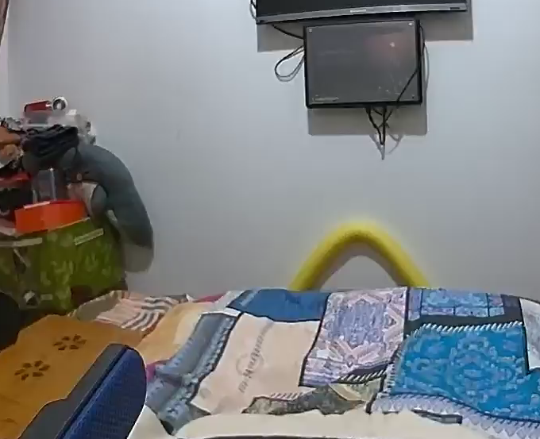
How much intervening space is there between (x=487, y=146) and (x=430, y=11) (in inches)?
19.90

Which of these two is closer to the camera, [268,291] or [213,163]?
[268,291]

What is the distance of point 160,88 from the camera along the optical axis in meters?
1.91

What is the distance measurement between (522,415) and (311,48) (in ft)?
4.45

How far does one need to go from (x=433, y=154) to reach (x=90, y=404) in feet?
5.44

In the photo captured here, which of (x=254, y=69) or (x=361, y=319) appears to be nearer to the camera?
(x=361, y=319)

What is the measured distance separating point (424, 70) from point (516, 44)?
0.34 m

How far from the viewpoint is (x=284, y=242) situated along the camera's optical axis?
186.1 centimetres

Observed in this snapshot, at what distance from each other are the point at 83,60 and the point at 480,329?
1934mm

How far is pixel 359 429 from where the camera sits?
52.9cm

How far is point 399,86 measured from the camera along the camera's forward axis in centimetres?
153.5

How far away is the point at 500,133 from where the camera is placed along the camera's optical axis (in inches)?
60.25

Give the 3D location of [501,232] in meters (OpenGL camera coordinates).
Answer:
(0.814, -0.049, -1.596)

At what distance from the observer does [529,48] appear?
1.44 m

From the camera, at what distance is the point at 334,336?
888mm

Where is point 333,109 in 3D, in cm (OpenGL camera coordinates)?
(21.9, 39.0, -170.4)

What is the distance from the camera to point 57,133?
177.2 cm

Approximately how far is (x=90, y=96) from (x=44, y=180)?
487mm

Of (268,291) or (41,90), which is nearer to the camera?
(268,291)

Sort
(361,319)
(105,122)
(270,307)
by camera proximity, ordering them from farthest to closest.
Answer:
(105,122)
(270,307)
(361,319)

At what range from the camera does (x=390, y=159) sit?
167.4 cm

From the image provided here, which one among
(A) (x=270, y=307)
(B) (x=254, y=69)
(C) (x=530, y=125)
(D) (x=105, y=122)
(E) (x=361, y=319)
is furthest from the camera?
(D) (x=105, y=122)

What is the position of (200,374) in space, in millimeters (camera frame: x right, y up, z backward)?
(-130, -275, -843)
